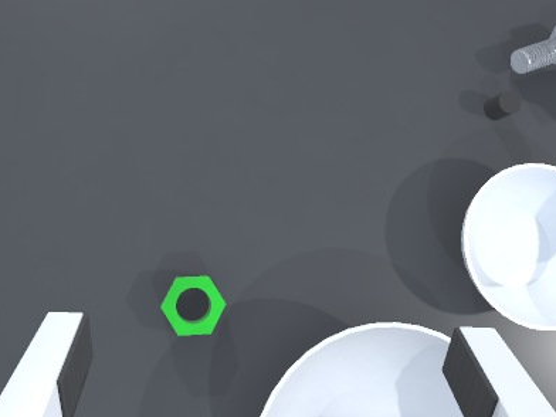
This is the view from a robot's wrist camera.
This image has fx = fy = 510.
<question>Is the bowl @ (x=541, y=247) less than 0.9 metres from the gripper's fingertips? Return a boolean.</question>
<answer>true</answer>
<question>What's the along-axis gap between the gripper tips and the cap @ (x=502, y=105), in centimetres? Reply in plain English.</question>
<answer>Counting only the direction the gripper points, the cap @ (x=502, y=105) is ahead of the jaw tips by 30.7 centimetres.</answer>
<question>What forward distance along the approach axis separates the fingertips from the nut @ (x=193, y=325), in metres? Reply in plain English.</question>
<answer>Along the gripper's pointing direction, the nut @ (x=193, y=325) lies ahead of the fingertips by 0.186 metres.</answer>
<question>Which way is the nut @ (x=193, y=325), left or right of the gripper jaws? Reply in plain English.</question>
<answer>Measured against the claw, the nut @ (x=193, y=325) lies left.</answer>
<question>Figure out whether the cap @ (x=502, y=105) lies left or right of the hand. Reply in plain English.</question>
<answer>To bring the tool in line with the cap @ (x=502, y=105), nudge it right.</answer>
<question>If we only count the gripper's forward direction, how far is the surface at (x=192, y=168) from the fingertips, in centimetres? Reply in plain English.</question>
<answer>The forward offset of the surface at (x=192, y=168) from the gripper's fingertips along the approach axis is 26.7 centimetres.</answer>
